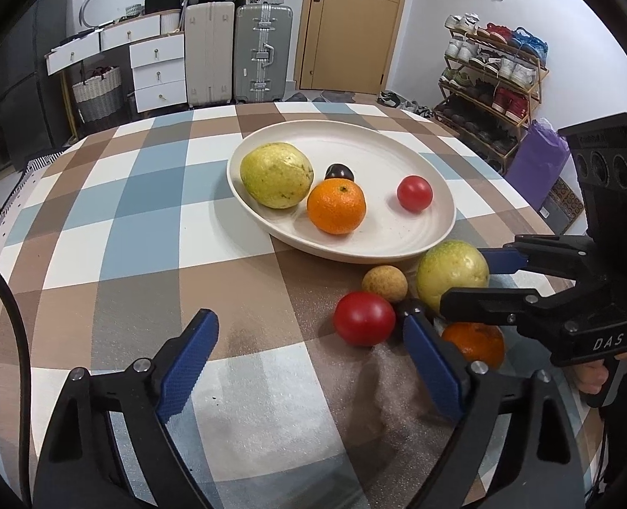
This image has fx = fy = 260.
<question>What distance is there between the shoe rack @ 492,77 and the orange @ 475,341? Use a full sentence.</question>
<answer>Taking depth into account, the shoe rack @ 492,77 and the orange @ 475,341 are 63.7 in apart.</answer>
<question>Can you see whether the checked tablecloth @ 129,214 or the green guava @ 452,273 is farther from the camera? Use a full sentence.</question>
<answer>Between the checked tablecloth @ 129,214 and the green guava @ 452,273, the more distant from the lens is the checked tablecloth.</answer>
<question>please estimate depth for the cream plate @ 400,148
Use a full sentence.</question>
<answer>The cream plate @ 400,148 sits 10.1 in from the camera.</answer>
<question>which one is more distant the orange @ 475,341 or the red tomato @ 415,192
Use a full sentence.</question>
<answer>Given the orange @ 475,341 and the red tomato @ 415,192, the farther one from the lens is the red tomato.</answer>
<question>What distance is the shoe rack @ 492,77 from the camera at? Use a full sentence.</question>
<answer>The shoe rack @ 492,77 is at a depth of 36.1 in.</answer>
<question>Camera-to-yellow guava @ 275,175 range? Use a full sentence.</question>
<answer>Measured from the camera, the yellow guava @ 275,175 is 6.3 in away.</answer>
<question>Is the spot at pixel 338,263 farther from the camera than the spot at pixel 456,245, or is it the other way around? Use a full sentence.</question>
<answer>When the spot at pixel 338,263 and the spot at pixel 456,245 are compared by camera distance, the farther is the spot at pixel 338,263.</answer>
